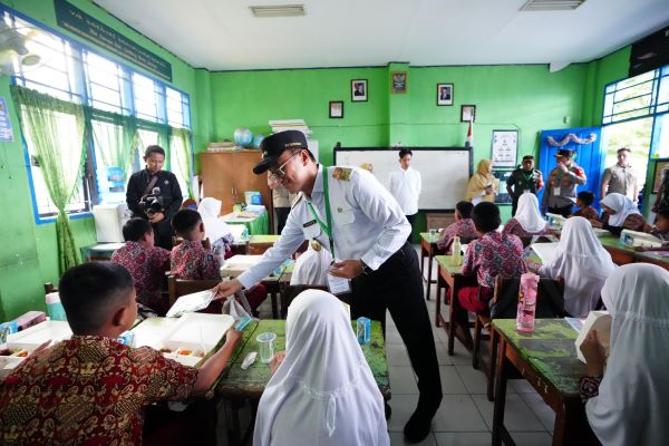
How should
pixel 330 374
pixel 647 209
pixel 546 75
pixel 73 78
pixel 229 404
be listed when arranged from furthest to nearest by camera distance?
1. pixel 546 75
2. pixel 647 209
3. pixel 73 78
4. pixel 229 404
5. pixel 330 374

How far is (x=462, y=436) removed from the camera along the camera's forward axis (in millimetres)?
1859

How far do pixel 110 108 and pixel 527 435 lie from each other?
16.9ft

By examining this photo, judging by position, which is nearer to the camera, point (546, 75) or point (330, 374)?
point (330, 374)

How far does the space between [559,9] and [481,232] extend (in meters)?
3.65

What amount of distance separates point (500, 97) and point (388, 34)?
2.91m

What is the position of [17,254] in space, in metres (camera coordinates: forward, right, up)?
(2.89, -2.75, -0.28)

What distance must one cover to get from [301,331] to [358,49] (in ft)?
18.2

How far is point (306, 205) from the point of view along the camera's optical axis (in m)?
1.84

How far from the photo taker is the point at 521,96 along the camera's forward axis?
6.45 m

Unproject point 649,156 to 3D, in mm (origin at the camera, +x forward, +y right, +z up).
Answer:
(5113, 4826, 1016)

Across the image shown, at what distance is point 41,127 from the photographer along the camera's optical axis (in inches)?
121

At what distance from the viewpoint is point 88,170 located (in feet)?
12.5

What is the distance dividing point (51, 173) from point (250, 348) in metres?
3.12

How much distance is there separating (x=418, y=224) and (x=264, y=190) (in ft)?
10.3

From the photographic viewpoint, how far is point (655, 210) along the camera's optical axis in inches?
176

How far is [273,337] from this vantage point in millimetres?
1334

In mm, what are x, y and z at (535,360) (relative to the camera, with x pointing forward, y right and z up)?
(1316, 794, -543)

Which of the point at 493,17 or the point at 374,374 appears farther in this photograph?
the point at 493,17

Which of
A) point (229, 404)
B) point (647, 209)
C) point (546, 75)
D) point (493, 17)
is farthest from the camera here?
point (546, 75)

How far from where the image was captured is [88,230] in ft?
12.2

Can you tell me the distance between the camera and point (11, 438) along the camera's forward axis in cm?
81

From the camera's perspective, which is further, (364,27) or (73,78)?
(364,27)
